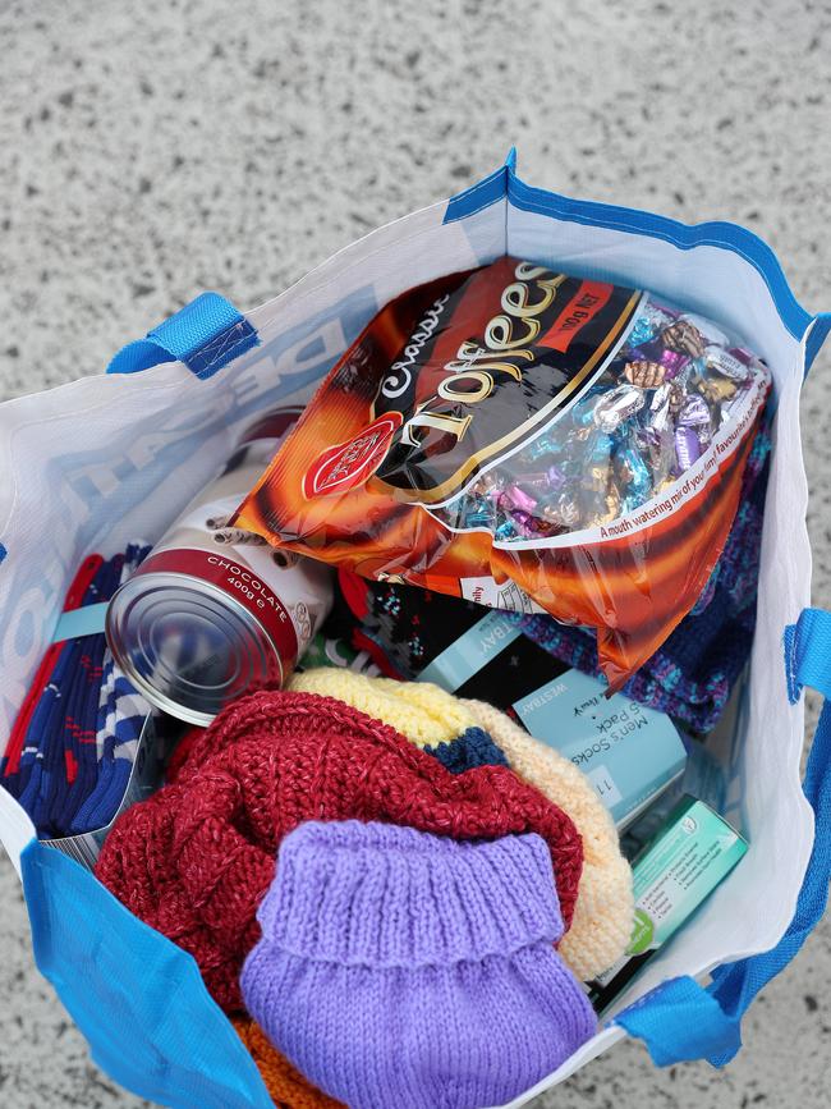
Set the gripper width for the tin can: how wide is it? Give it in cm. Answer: ~10.2 cm.
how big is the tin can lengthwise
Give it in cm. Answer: ~18.1 cm.
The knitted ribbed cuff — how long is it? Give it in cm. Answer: ~13.6 cm.
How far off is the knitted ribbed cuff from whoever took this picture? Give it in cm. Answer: ~72.9 cm.
